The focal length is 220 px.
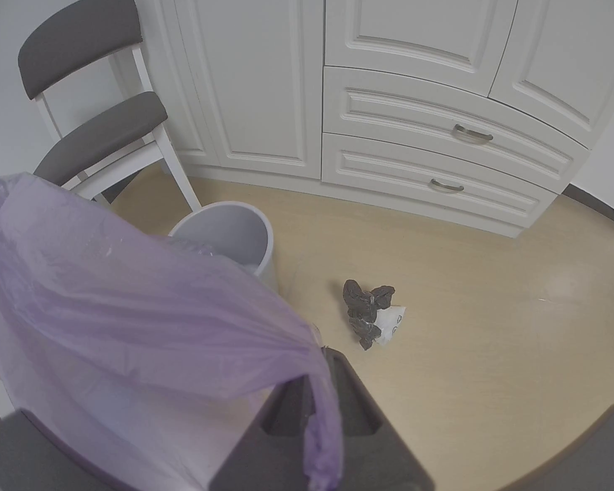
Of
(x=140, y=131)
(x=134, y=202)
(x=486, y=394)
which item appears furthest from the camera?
(x=134, y=202)

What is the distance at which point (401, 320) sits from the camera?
1.717 feet

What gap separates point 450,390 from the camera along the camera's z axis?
407 mm

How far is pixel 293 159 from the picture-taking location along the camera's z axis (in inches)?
26.87

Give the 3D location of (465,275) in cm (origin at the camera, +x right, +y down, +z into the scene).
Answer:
(49.7, 9.7, 58.2)

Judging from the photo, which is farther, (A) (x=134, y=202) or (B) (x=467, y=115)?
(A) (x=134, y=202)

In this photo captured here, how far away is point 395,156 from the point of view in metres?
0.564

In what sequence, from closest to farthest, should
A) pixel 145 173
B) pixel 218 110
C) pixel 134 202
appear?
1. pixel 218 110
2. pixel 134 202
3. pixel 145 173

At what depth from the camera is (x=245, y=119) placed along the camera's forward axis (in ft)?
1.956

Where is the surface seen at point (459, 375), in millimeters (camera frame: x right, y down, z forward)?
(378, 331, 424)

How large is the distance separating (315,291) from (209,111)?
64.9 cm

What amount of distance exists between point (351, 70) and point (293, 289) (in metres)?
0.571

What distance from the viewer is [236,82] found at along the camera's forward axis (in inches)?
19.63

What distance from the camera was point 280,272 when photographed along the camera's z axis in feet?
2.045

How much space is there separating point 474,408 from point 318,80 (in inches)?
35.36

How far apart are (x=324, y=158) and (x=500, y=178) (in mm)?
545

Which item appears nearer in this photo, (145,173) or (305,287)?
(305,287)

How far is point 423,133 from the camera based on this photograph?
1.581 ft

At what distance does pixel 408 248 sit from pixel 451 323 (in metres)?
0.261

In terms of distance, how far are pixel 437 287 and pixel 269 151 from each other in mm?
675

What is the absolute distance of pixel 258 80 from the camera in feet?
1.588

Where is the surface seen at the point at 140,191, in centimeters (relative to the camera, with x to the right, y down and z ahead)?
(-80.4, -25.3, 87.6)
